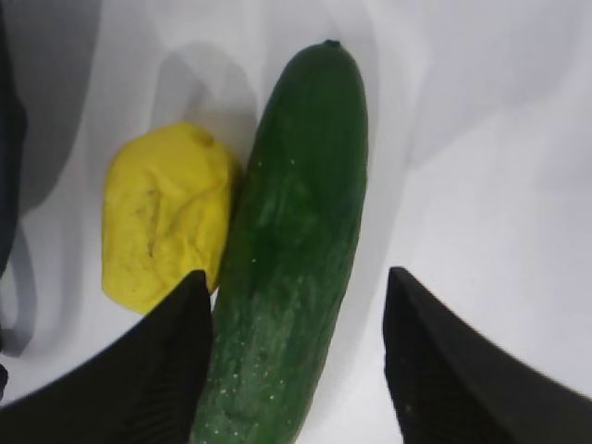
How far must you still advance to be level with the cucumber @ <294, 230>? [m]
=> 0.035 metres
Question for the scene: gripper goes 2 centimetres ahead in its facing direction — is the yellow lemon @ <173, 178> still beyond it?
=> yes
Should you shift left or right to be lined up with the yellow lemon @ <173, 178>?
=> left
